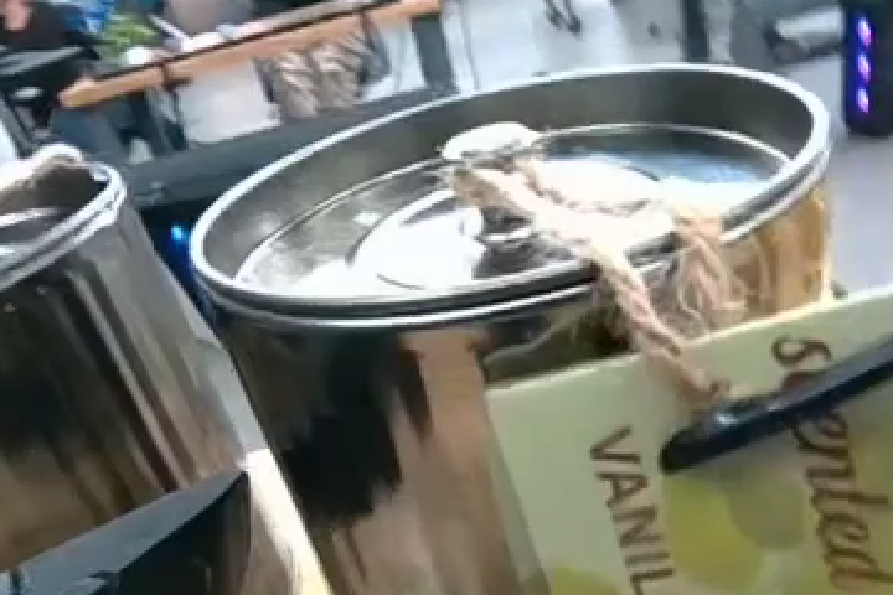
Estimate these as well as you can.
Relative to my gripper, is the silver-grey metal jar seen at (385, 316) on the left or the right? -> Left, I think.
